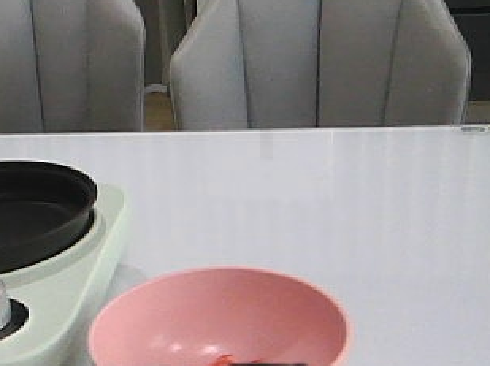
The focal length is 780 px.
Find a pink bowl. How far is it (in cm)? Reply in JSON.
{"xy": [187, 319], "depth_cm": 44.5}
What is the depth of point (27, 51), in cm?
180.6
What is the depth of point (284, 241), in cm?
62.7
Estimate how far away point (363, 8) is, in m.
1.298
